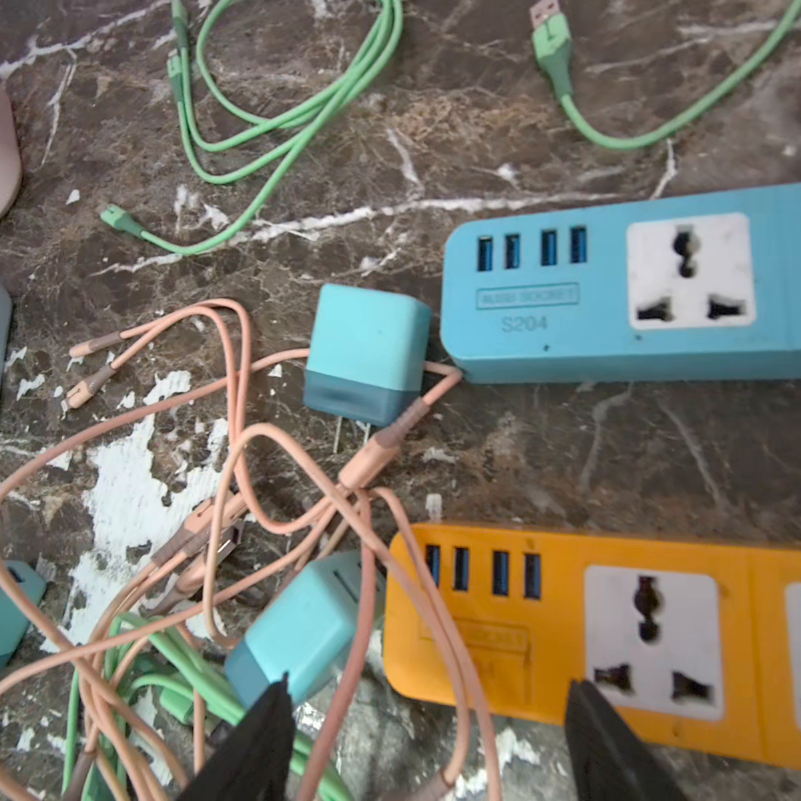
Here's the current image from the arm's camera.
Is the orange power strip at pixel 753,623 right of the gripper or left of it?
right

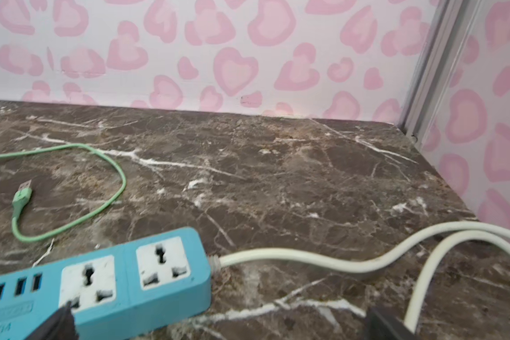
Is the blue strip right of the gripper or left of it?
left

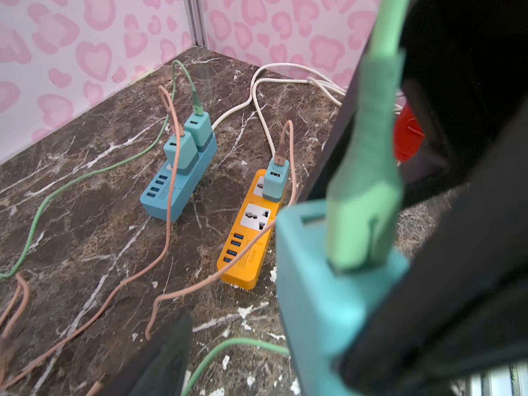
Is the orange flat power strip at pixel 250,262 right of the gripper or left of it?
left

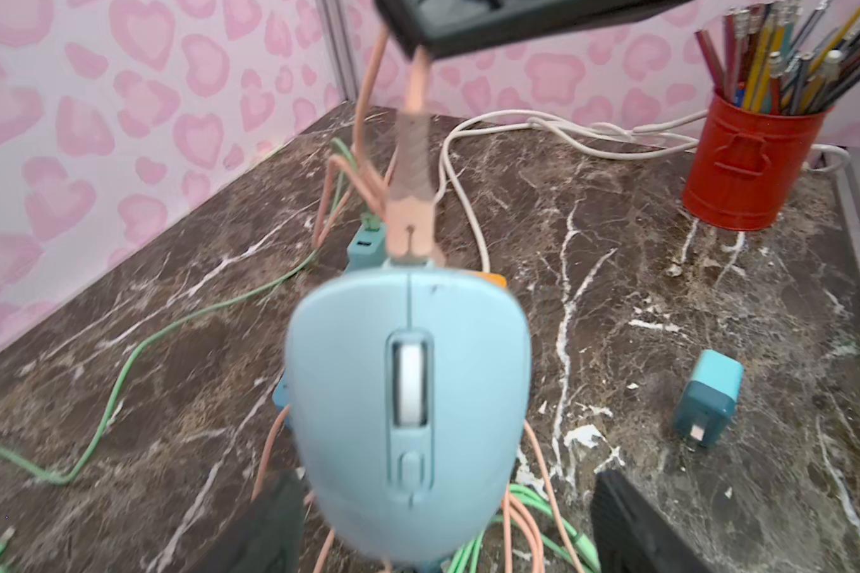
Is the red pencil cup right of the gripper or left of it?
right

